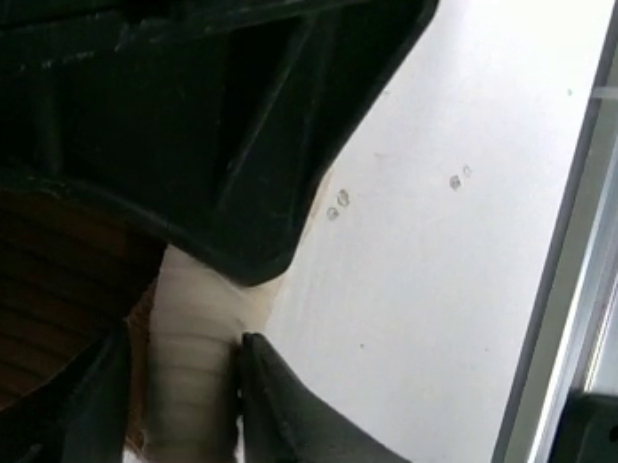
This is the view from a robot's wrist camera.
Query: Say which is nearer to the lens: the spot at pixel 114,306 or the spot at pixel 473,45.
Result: spot at pixel 114,306
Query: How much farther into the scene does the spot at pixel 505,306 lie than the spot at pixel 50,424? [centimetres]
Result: 14.3
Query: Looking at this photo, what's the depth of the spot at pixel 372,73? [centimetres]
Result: 11.7
